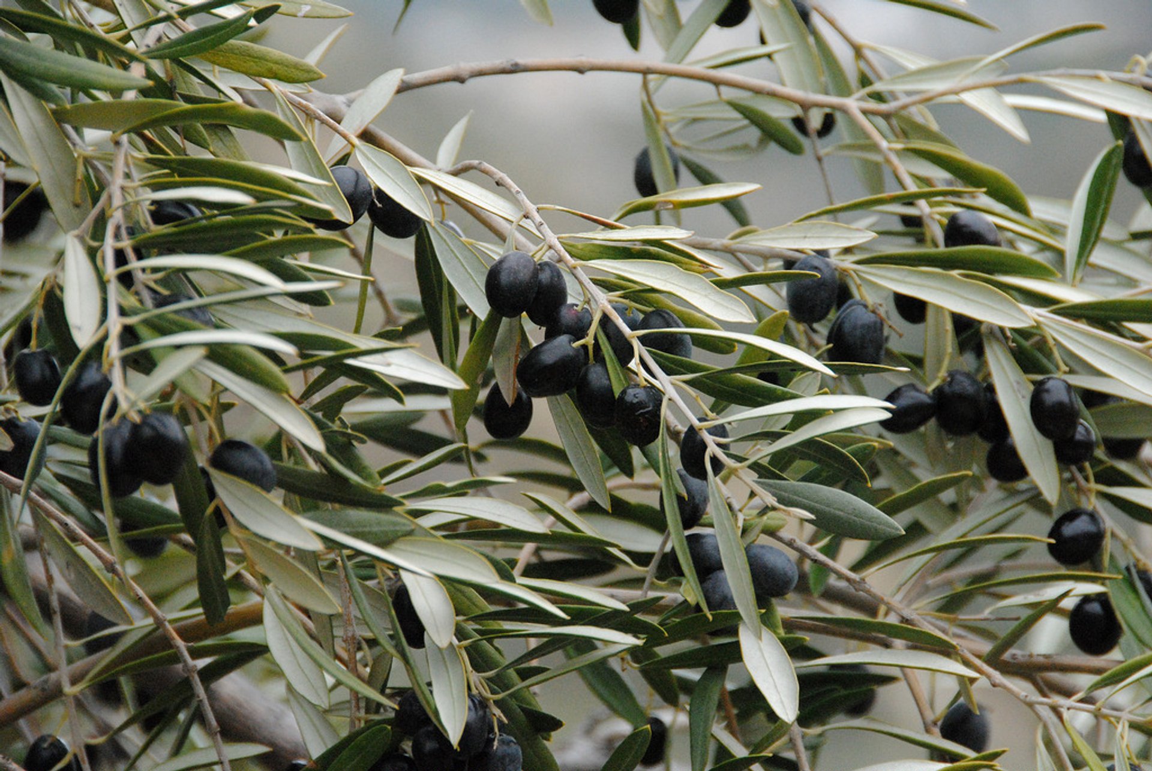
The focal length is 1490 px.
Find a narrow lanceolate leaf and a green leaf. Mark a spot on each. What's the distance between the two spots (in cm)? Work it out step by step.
Narrow lanceolate leaf: at (950, 294), depth ≈ 43.7 cm
Green leaf: at (965, 260), depth ≈ 45.0 cm
Offset across the image ≈ 1.3 cm
Depth offset = 45.0 - 43.7 = 1.3 cm
Total distance = √(offset across the image² + depth offset²) = √(1.3² + 1.3²) = 1.8 cm
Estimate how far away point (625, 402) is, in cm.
38.0
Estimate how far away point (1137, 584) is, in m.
0.476
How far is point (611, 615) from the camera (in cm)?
38.8
